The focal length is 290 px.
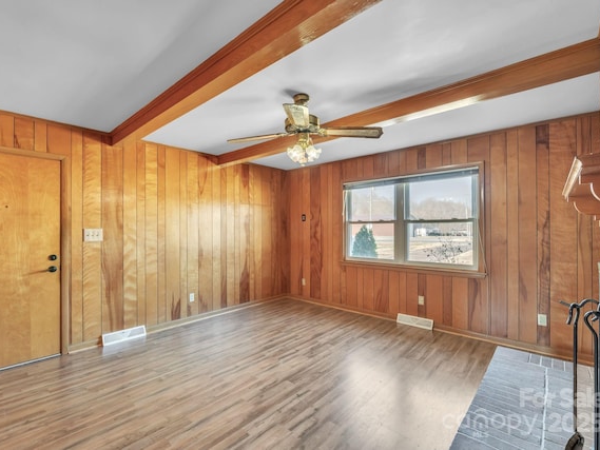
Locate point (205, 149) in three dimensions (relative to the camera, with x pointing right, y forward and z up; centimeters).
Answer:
(-130, 388, 104)

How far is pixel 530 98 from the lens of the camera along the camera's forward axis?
2.45m

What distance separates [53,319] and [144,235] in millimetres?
1222

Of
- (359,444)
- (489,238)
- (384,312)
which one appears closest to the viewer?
(359,444)

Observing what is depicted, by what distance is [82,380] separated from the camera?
2367 mm

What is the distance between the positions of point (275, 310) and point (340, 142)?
2.67 metres

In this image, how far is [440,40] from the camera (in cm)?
167

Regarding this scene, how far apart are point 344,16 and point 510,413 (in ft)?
8.75

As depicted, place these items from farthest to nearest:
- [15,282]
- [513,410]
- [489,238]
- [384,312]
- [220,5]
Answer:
[384,312] → [489,238] → [15,282] → [513,410] → [220,5]

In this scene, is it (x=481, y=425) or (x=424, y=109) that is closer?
(x=481, y=425)

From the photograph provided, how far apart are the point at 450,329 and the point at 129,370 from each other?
3508mm

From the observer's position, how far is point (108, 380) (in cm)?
237

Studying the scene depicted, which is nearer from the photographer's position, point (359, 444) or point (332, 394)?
point (359, 444)

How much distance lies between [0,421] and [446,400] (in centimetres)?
311

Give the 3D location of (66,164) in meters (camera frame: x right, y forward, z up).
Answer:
(-2.45, 2.92, 0.63)

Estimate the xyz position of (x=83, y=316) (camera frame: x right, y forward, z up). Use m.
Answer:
(-2.33, 3.01, -0.99)

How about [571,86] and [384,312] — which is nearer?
[571,86]

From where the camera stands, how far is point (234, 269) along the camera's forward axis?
177 inches

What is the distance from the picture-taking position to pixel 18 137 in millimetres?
2628

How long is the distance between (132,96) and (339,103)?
1.73m

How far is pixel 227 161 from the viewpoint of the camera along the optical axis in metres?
4.10

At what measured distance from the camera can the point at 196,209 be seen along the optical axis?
159 inches

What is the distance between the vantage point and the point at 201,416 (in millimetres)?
1926
